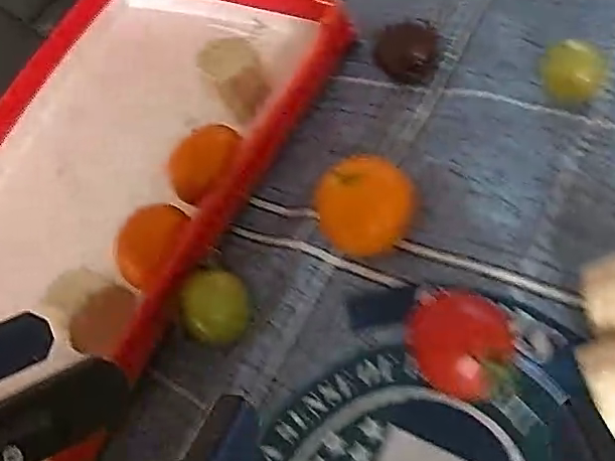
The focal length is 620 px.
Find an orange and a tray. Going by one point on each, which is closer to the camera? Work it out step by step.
Orange: pixel (364, 198), depth ≈ 20.8 cm
Tray: pixel (73, 149), depth ≈ 31.4 cm
Compare the depths: 20.8 < 31.4
Closer: orange
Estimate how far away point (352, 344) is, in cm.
21.2
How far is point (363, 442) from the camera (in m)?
0.195
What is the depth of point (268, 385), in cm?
21.6
